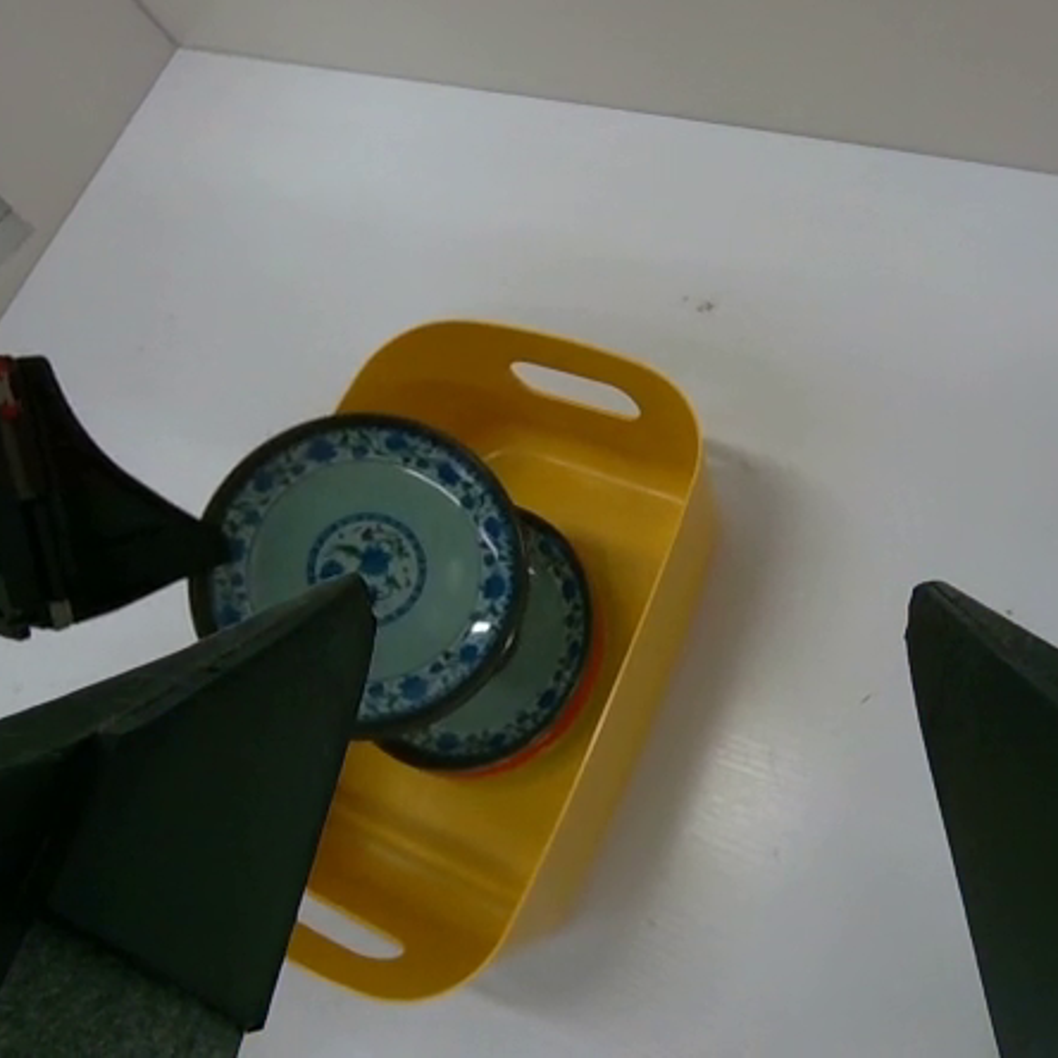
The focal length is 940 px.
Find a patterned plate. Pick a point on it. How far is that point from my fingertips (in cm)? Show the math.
Where the fingertips would meet: at (634, 599), depth ≈ 14.9 cm
Patterned plate: at (382, 499), depth ≈ 44.9 cm
Ahead = object depth - fingertip depth = 44.9 - 14.9 = 30.0 cm
Right of the fingertips ≈ -13.3 cm
Down from the fingertips ≈ -1.0 cm
Straight-line distance = sqrt(ahead^2 + right^2 + down^2) = sqrt(30.0^2 + (-13.3)^2 + (-1.0)^2) = 32.8 cm
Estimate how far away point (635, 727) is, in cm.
48.1
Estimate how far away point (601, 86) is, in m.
0.676
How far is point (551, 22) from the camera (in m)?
0.634
